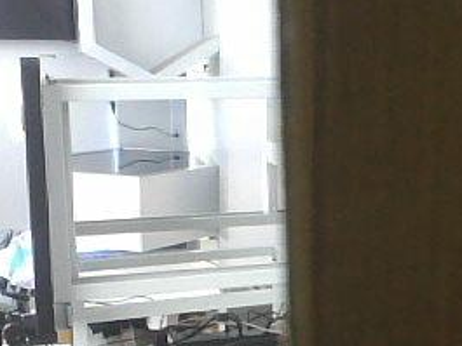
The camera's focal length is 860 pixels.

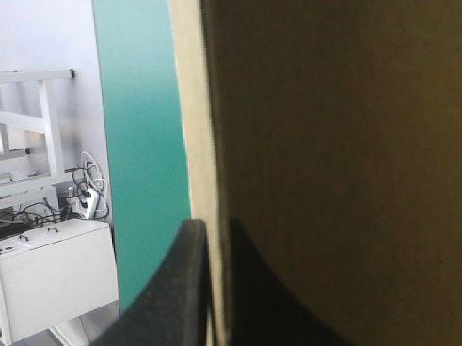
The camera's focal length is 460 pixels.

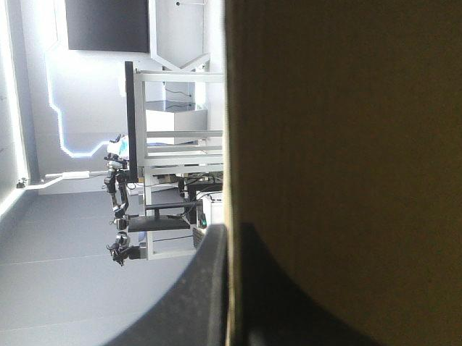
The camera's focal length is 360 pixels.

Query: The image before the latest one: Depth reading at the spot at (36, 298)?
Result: 2.17 m
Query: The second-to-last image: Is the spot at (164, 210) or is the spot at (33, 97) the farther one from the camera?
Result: the spot at (33, 97)
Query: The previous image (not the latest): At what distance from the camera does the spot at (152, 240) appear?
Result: 0.50 m
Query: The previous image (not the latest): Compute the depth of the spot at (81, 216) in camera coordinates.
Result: 2.35 m
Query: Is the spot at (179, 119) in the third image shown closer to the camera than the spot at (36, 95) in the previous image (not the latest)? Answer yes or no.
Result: no
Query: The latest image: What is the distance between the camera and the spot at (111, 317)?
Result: 3.02 m
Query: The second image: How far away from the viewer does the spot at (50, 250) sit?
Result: 2.15 m
